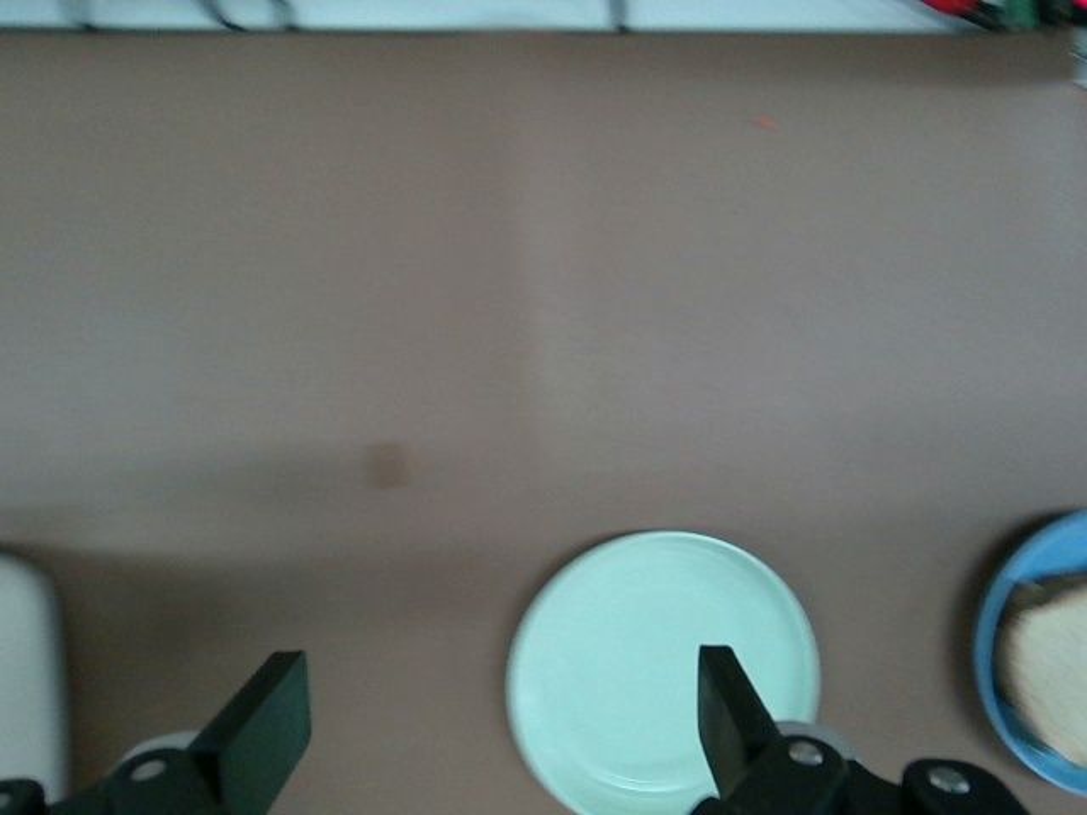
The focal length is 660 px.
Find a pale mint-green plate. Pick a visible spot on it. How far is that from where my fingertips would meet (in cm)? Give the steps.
Where the fingertips would meet: pixel (507, 663), depth ≈ 16.4 cm
Pale mint-green plate: pixel (602, 674), depth ≈ 43.8 cm
Ahead = object depth - fingertip depth = 43.8 - 16.4 = 27.4 cm
Right of the fingertips ≈ 4.6 cm
Down from the fingertips ≈ 11.1 cm
Straight-line distance = √(ahead² + right² + down²) = √(27.4² + 4.6² + 11.1²) = 29.9 cm
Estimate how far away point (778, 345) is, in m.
0.449
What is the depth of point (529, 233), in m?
0.437
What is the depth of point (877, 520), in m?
0.456
